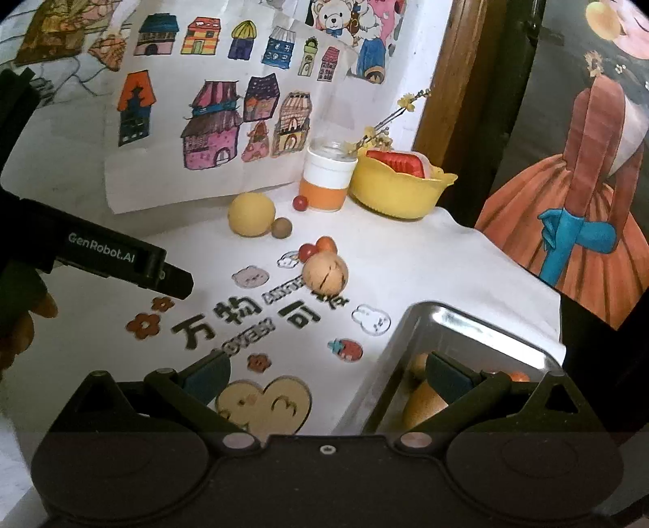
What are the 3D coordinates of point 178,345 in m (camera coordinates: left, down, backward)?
(0.122, 0.053, -0.224)

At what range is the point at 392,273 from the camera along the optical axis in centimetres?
39.1

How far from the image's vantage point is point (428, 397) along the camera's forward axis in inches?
7.49

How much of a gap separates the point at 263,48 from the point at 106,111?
0.200 metres

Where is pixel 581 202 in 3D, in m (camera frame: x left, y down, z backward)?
(-0.685, -0.210, -0.583)

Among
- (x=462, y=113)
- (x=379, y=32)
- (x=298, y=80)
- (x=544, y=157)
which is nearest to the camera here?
(x=298, y=80)

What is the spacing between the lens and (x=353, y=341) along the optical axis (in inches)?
10.88

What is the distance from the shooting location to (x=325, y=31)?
0.345 m

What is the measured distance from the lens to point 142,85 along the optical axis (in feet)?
0.721

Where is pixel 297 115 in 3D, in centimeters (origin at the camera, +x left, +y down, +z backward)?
(4.5, -25.1, -41.2)

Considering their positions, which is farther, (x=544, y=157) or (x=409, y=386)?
(x=544, y=157)

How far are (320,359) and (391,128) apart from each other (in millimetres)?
593

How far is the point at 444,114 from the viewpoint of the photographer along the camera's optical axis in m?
0.552

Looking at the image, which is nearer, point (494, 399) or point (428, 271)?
point (494, 399)

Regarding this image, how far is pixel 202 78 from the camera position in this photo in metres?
0.262

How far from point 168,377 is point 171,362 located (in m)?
0.151

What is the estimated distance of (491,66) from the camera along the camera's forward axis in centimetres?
55.1

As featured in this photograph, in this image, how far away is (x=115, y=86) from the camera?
0.198 m

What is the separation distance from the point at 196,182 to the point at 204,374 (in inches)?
12.08

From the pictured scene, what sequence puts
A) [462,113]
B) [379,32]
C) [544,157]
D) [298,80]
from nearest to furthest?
[298,80], [379,32], [462,113], [544,157]

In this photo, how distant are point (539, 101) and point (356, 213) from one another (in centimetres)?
61.9

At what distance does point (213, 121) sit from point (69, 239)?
0.271 meters

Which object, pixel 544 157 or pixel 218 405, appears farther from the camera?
pixel 544 157
